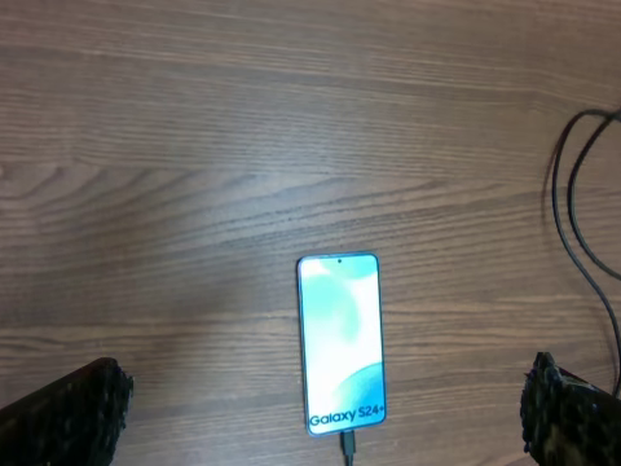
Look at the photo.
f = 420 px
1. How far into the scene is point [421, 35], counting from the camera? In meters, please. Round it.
around 0.41 meters
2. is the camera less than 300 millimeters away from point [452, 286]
no
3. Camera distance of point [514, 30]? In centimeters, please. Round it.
around 44 centimeters
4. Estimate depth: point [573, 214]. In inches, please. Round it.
around 18 inches
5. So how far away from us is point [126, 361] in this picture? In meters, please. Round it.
around 0.34 meters
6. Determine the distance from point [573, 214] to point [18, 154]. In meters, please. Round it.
around 0.53 meters
